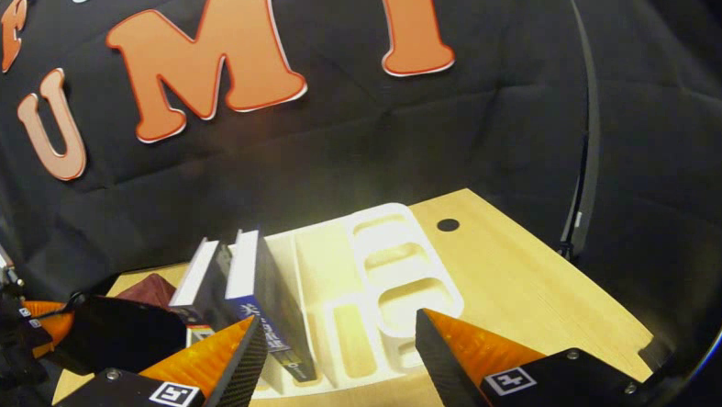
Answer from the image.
Point (365,387) appears at a camera distance of 0.34 meters.
Given point (487,163) and point (240,141), the farther one from the lens is point (487,163).
From the viewpoint of this photo, point (428,24) is 0.45 meters away.
